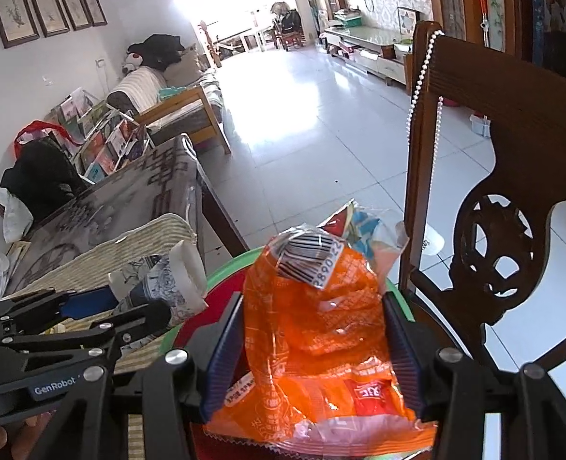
### How far is the orange snack bag at (321, 346) from where the picture was taken in centimetres?
11.3

### depth of the wooden chair at (534, 171)
Give it in centimetres.
23.5

### Need depth of the spot at pixel (439, 195) from the camera. Give it in centimetres.
131.4

### Distance of the spot at pixel (130, 222) from the lens in centimetres?
55.7

### Report the depth value at the spot at pixel (334, 125). Give it in centimetres.
208.1

### Depth to the spot at pixel (259, 322), please. Give it in centimetres.
11.2

